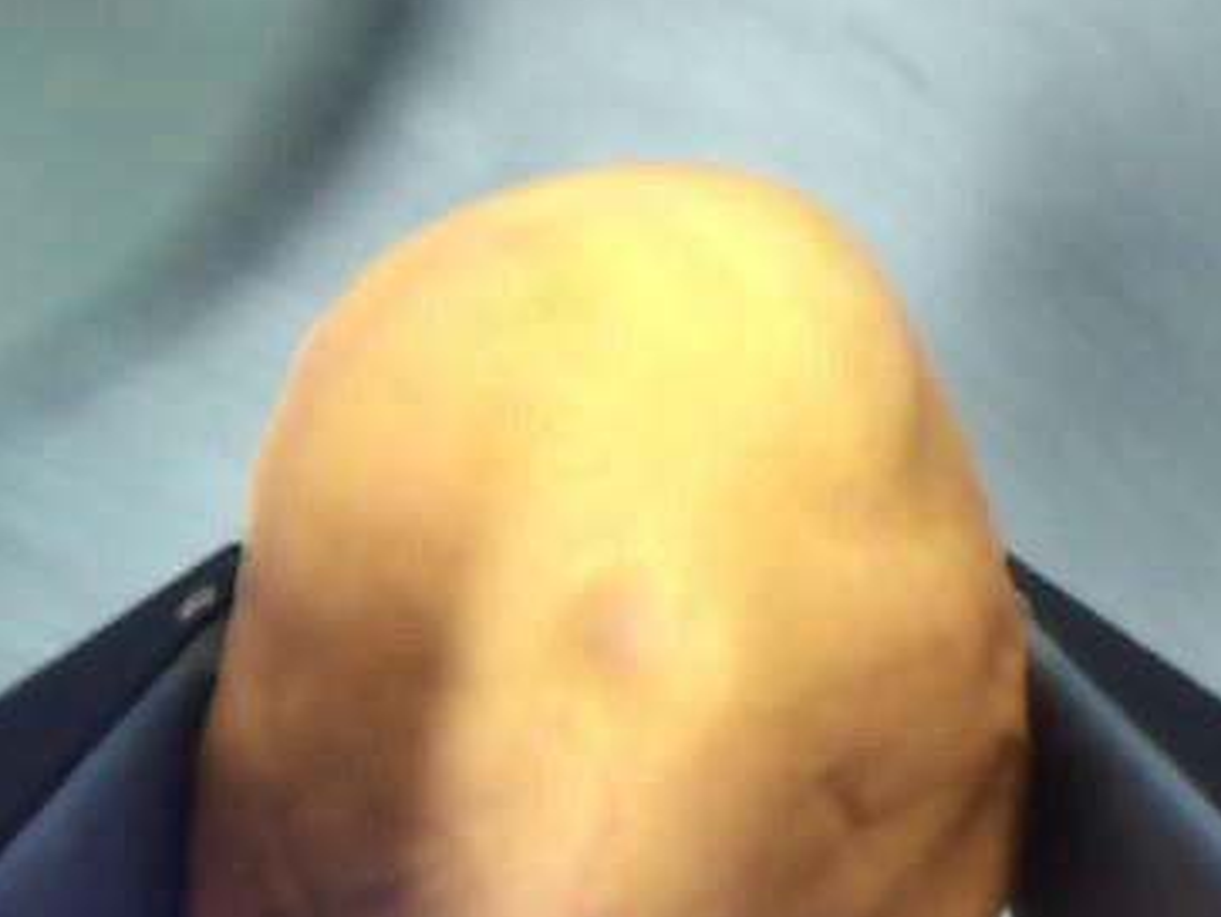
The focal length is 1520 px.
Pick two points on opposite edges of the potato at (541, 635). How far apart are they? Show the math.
Actual size ≈ 5.5 cm
Opposite edges: (227, 635), (1023, 635)
Size in the image = 1023 - 227 = 796 px
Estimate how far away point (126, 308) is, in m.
0.287
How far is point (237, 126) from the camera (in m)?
0.273
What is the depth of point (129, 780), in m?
0.098
